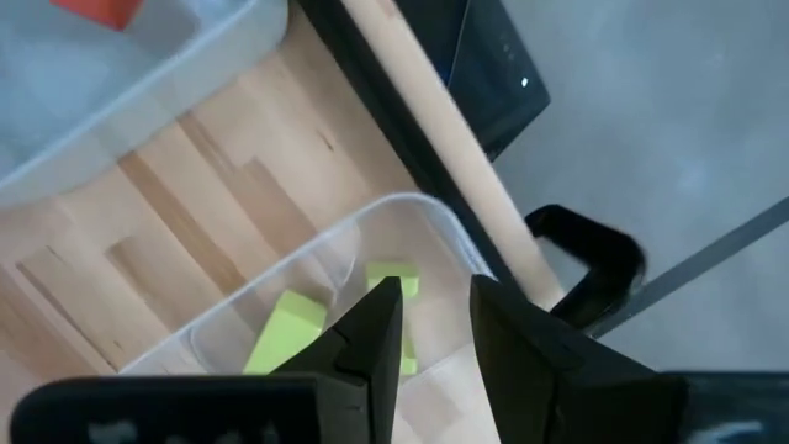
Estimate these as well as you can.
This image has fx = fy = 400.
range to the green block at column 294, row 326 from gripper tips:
147 mm.
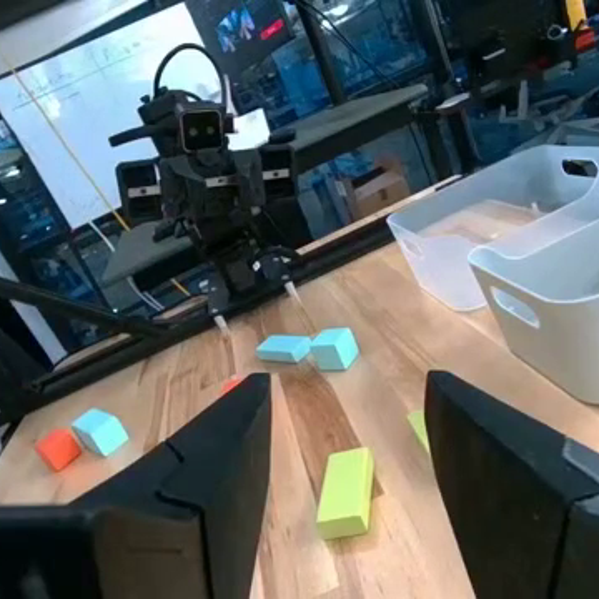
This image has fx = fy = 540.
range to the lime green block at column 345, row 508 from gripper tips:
246 mm.
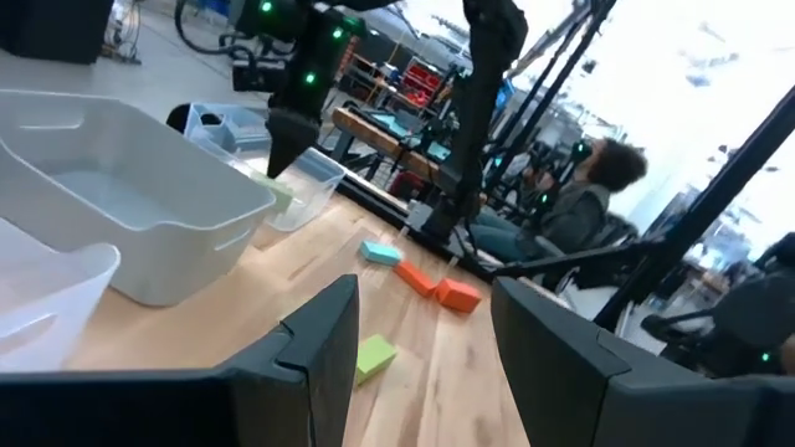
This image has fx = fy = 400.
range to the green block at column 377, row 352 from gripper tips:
278 mm.
